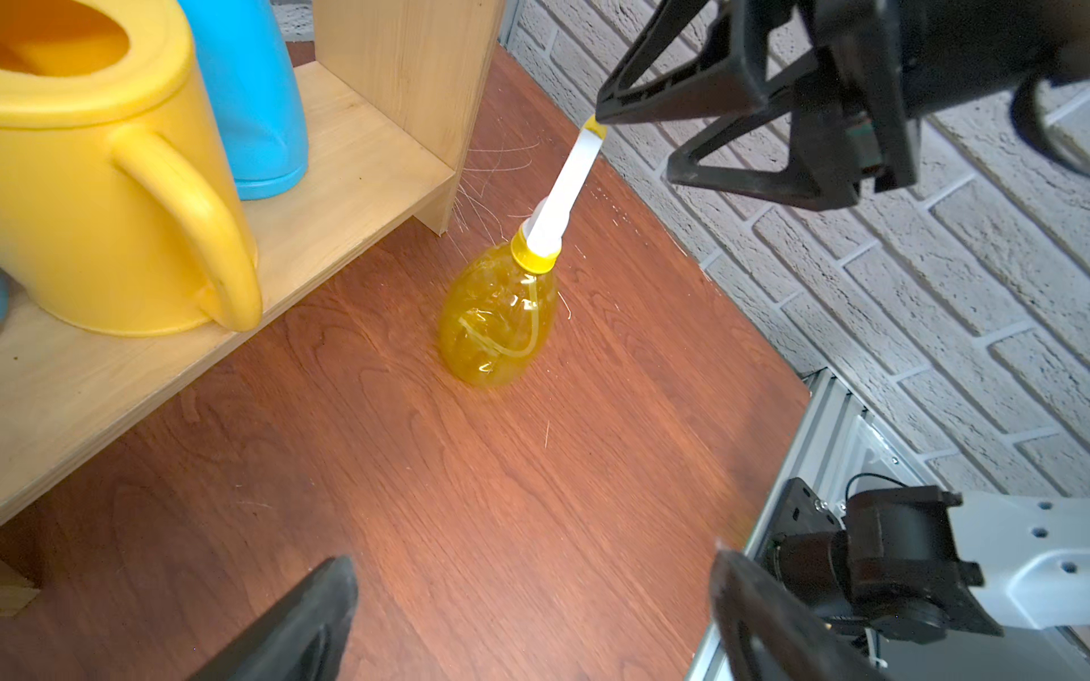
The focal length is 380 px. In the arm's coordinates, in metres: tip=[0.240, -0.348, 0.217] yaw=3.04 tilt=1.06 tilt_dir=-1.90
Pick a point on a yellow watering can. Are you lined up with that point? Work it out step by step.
Yellow watering can: pixel (126, 239)
Spot straight below the gripper: (425, 588)
Offset right in the picture ≈ -0.148 m
Offset up in the picture ≈ 0.105 m
Picture right, in the arm's axes = (cos(yaw), sin(yaw)) = (cos(3.04), sin(3.04)) = (-0.995, 0.101)
Picture up, in the arm's axes = (-sin(yaw), cos(yaw)) = (-0.101, -0.995)
Move = offset right × picture right + offset up × picture up = -0.148 × (-0.995, 0.101) + 0.105 × (-0.101, -0.995) = (0.137, -0.119) m
Target = tip + move = (0.240, -0.348) + (0.137, -0.119) = (0.377, -0.467) m
Distance to move = √(0.137² + (-0.119)²) = 0.181 m
Lined up (within 0.02 m)? 0.181 ≥ 0.02, so no
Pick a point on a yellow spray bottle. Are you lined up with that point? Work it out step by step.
Yellow spray bottle: pixel (497, 315)
Spot straight below the gripper: (425, 588)
Offset right in the picture ≈ 0.017 m
Offset up in the picture ≈ 0.162 m
Picture right, in the arm's axes = (cos(yaw), sin(yaw)) = (cos(3.04), sin(3.04)) = (-0.995, 0.101)
Picture up, in the arm's axes = (-sin(yaw), cos(yaw)) = (-0.101, -0.995)
Move = offset right × picture right + offset up × picture up = 0.017 × (-0.995, 0.101) + 0.162 × (-0.101, -0.995) = (-0.033, -0.159) m
Target = tip + move = (0.240, -0.348) + (-0.033, -0.159) = (0.207, -0.507) m
Distance to move = √((-0.033)² + (-0.159)²) = 0.162 m
Lined up (within 0.02 m)? 0.162 ≥ 0.02, so no
